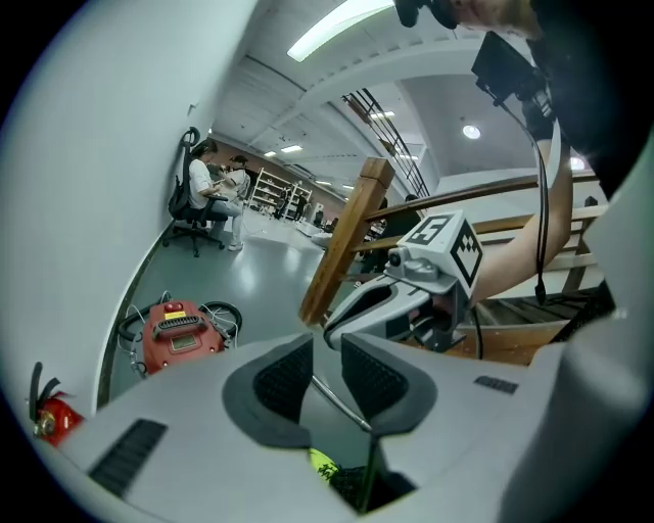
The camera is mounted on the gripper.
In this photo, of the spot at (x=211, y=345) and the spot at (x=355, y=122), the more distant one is the spot at (x=355, y=122).
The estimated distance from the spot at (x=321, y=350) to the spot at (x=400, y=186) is four thousand five hundred thirty-five millimetres.
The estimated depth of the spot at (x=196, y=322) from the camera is three hundred ten millimetres.
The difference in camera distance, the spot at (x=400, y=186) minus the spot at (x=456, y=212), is three thousand seven hundred seventy-five millimetres.
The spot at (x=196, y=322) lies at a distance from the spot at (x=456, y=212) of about five hundred forty-eight millimetres.
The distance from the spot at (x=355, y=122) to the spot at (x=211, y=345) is three thousand four hundred twenty-six millimetres.
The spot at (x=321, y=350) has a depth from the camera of nine hundred sixty-eight millimetres.
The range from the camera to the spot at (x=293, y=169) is four thousand nine hundred fifty-two millimetres.
